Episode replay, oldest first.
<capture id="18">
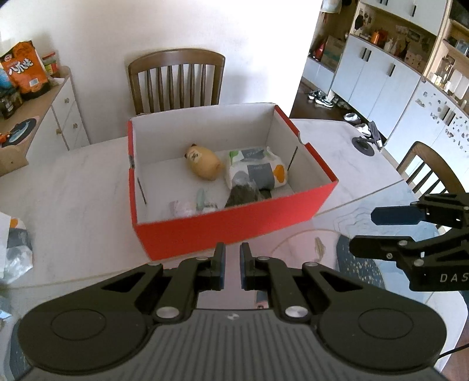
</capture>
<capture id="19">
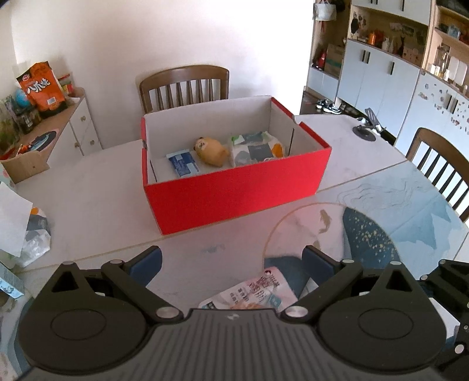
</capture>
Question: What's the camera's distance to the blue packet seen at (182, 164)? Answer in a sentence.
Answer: From the lens, the blue packet seen at (182, 164) is about 41.9 cm away.

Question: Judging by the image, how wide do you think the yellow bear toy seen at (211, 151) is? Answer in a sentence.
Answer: The breadth of the yellow bear toy seen at (211, 151) is about 7.3 cm.

